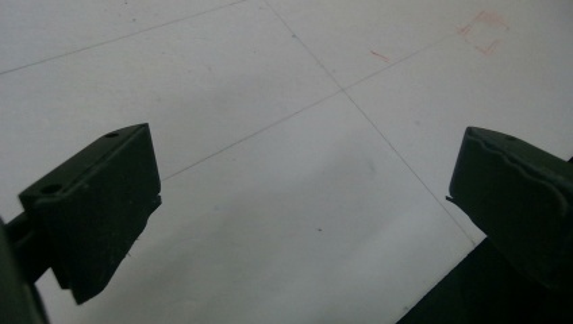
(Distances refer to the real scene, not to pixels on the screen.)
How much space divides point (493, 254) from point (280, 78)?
5.50 inches

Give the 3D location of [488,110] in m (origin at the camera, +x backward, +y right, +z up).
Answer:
(-0.186, 0.129, 0.034)

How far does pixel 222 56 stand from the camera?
17.2 cm

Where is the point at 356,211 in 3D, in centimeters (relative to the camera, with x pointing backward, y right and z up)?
(-14.3, 3.4, -2.4)

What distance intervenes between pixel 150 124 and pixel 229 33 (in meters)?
0.078

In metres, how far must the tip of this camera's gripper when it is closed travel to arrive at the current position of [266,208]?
0.041

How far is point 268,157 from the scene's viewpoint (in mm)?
148

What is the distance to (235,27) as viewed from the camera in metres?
0.184

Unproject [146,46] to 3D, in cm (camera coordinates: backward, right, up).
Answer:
(-16.7, -8.0, 6.6)

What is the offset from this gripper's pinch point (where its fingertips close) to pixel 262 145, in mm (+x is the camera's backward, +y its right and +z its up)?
(-43, -17, 4)

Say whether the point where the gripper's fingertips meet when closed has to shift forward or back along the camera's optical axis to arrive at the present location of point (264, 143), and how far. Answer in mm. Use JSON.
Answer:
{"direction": "forward", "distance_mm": 43}

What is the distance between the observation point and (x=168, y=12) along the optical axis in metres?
0.181

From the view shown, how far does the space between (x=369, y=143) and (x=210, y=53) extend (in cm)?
10.6

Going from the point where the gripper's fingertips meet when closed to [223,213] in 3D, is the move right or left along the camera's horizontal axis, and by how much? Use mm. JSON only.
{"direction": "left", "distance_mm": 33}

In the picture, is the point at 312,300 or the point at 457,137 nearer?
the point at 312,300

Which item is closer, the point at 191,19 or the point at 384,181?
the point at 384,181

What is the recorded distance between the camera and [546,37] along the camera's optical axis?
0.752 feet

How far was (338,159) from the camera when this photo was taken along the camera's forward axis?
0.154 metres

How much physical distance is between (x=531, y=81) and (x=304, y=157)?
0.591 ft

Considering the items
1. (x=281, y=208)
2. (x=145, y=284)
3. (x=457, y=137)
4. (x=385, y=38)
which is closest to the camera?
(x=145, y=284)

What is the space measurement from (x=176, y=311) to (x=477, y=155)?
0.116 m

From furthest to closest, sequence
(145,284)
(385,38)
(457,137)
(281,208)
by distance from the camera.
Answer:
(385,38), (457,137), (281,208), (145,284)

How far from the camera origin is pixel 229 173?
141 millimetres

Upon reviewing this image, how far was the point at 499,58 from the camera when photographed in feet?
0.688

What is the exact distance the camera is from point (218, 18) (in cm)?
18.5

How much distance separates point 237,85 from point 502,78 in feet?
0.593

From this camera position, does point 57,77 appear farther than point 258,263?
Yes
